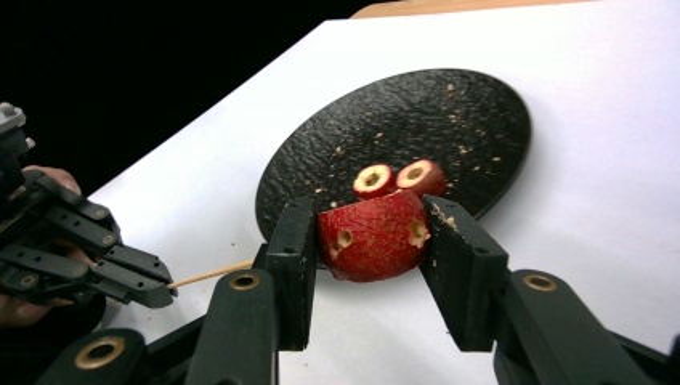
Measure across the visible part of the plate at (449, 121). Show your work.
True span ≈ 20.6 cm
Opposite edges: (270, 163), (530, 134)
Apparent span = √((530 − 270)² + (163 − 134)²) = 262 px
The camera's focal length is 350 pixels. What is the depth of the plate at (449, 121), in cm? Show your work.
Distance = focal length × true span ÷ apparent span = 350 × 20.6 ÷ 262 = 27.5 cm
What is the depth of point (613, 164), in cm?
19.6
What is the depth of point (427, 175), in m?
0.205
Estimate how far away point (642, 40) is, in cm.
25.3
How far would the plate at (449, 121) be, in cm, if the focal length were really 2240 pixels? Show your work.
Distance = focal length × true span ÷ apparent span = 2240 × 20.6 ÷ 262 = 176.1 cm
